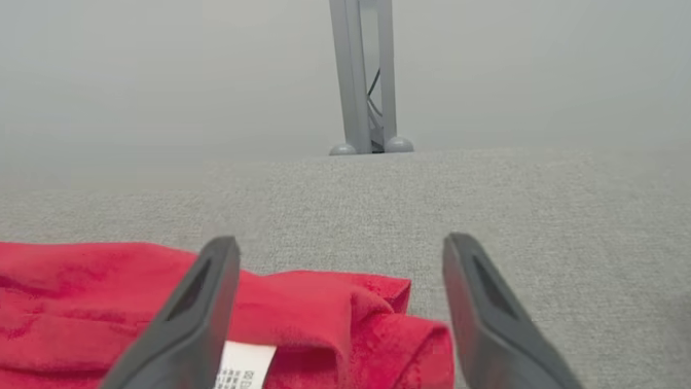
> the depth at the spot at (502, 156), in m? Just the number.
0.362
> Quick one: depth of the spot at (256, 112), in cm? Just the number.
66.4
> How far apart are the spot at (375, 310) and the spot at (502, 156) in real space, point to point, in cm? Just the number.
22.5
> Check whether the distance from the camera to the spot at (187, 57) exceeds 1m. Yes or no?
No.
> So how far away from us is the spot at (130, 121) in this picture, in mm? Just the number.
679
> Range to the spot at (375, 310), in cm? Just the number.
17.1
